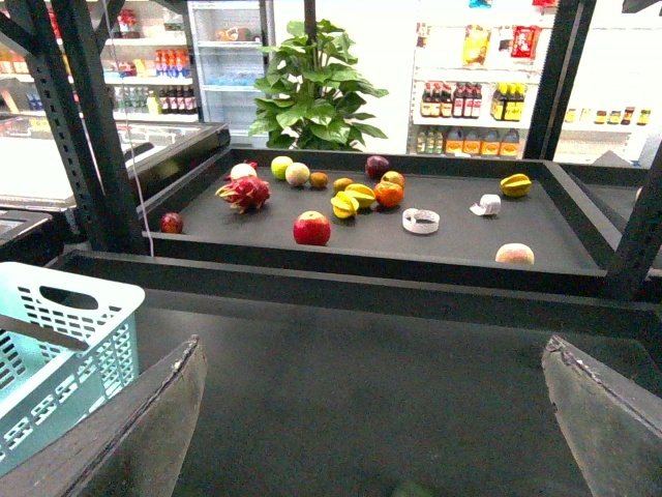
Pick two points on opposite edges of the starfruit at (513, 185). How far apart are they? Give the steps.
Physical size ~ 9.0 cm
Opposite edges: (501, 185), (531, 185)
Size in the image = 531 - 501 = 30 px
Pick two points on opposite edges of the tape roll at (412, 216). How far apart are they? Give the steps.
Physical size ~ 9.8 cm
Opposite edges: (402, 221), (439, 221)
Size in the image = 439 - 402 = 37 px
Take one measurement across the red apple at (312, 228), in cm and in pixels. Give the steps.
Physical size ~ 9.2 cm
Opposite edges: (293, 228), (330, 228)
Size in the image = 330 - 293 = 37 px
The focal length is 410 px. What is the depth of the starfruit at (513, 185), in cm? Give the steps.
Depth = focal length * physical size / size in the image = 410 * 9.0 / 30 = 123.0 cm
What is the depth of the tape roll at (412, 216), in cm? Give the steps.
Depth = focal length * physical size / size in the image = 410 * 9.8 / 37 = 108.6 cm
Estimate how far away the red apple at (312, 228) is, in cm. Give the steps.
Depth = focal length * physical size / size in the image = 410 * 9.2 / 37 = 101.9 cm
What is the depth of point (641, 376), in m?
0.664
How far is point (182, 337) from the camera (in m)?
0.761
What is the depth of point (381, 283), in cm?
78.8
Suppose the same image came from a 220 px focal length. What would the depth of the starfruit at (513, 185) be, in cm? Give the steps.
Depth = focal length * physical size / size in the image = 220 * 9.0 / 30 = 66.0 cm
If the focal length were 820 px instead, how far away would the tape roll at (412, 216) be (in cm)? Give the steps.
Depth = focal length * physical size / size in the image = 820 * 9.8 / 37 = 217.2 cm
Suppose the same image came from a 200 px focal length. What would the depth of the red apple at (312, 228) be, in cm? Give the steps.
Depth = focal length * physical size / size in the image = 200 * 9.2 / 37 = 49.7 cm
